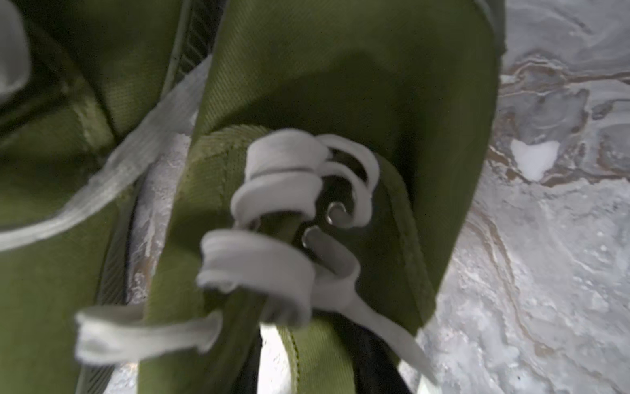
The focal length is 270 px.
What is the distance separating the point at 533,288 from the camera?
141 mm

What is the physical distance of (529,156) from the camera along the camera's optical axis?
13.1 cm

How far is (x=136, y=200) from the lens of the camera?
0.13 metres

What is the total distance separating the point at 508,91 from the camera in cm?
12.6

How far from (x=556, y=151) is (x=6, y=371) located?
0.25 meters

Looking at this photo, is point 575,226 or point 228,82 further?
point 575,226

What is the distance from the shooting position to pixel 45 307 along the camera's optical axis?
10.8 centimetres

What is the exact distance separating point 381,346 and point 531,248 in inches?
4.12

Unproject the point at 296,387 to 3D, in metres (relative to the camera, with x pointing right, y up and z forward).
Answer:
(-0.007, -0.061, 0.097)

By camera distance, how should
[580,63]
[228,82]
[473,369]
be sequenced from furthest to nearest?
[473,369] > [580,63] > [228,82]

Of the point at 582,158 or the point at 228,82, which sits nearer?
the point at 228,82

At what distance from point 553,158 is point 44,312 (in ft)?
0.76

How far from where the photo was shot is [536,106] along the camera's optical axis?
127mm

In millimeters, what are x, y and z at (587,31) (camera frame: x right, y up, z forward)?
(123, 70, 122)

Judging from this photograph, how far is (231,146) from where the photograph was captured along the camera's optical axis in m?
0.09

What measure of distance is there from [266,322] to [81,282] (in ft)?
0.33

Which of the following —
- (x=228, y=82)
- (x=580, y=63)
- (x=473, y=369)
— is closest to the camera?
(x=228, y=82)

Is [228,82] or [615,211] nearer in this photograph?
[228,82]

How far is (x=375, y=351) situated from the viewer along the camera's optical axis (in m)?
0.08

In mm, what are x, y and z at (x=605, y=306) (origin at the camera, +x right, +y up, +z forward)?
(145, -50, 143)

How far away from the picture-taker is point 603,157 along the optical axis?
0.430 feet

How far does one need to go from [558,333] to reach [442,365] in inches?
2.37
